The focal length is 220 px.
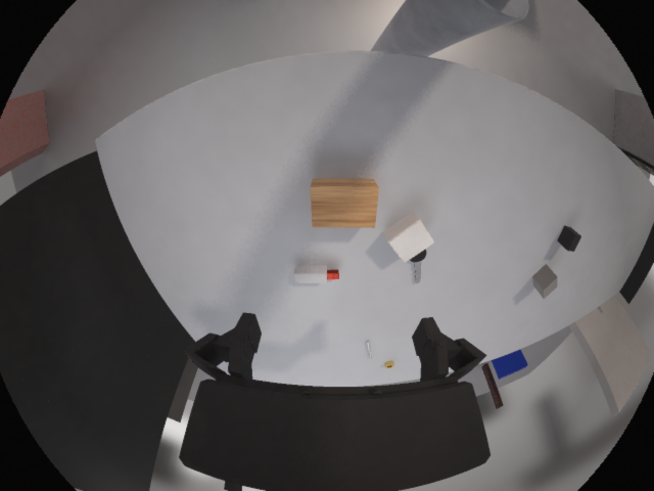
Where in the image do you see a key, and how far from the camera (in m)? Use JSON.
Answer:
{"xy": [418, 265], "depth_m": 0.216}

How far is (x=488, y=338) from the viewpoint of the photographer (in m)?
0.33

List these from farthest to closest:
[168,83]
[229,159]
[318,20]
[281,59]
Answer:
[168,83], [318,20], [229,159], [281,59]

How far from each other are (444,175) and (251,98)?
6.71 inches

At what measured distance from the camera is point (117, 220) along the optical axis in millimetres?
299

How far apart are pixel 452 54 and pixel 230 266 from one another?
99.2 cm

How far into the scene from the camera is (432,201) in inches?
7.04

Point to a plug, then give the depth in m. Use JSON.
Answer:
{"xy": [315, 274], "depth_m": 0.211}

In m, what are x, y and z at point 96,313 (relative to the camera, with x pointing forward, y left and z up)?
(0.226, 0.428, -0.126)

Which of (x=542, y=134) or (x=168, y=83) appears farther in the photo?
(x=168, y=83)

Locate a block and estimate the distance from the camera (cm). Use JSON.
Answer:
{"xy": [408, 236], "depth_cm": 17.7}

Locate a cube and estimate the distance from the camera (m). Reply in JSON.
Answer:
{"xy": [545, 280], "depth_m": 0.210}

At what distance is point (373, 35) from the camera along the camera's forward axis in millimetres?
502

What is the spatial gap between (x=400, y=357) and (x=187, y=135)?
1.415ft

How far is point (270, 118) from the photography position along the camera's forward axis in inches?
5.65

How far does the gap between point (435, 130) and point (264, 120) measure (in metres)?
0.14

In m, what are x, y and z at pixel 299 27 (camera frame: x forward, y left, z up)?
(0.489, 0.095, 0.768)

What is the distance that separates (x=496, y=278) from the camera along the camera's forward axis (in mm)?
233

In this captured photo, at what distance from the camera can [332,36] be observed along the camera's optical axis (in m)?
0.51

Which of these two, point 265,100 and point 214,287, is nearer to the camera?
point 265,100

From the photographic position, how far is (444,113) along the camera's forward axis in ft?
0.44
